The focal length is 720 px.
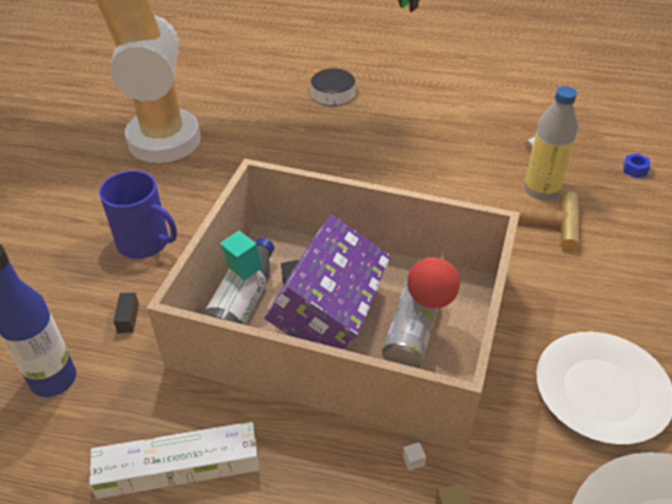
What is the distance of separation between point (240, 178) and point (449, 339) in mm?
370

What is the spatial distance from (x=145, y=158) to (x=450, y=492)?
0.77 m

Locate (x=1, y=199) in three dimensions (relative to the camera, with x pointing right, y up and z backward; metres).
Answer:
(-0.550, 0.087, -1.180)

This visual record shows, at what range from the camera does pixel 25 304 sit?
80.7 centimetres

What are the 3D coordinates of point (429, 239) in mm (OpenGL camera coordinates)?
(135, 18, -1036)

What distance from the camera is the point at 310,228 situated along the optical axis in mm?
1097

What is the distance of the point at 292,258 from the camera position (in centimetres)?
107.3

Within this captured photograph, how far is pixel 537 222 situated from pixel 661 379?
31.0 centimetres

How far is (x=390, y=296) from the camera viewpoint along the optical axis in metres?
1.02

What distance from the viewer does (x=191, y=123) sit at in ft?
4.15

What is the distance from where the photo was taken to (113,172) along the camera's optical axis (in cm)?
122.6

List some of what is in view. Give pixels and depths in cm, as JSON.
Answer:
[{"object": "can", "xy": [408, 331], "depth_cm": 90.5}, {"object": "block", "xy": [242, 255], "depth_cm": 93.7}, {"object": "bottle", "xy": [552, 146], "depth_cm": 108.8}, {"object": "box", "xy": [330, 287], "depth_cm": 88.0}]

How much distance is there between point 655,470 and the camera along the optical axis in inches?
32.09

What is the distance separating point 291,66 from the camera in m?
1.46

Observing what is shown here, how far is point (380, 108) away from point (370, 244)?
446mm
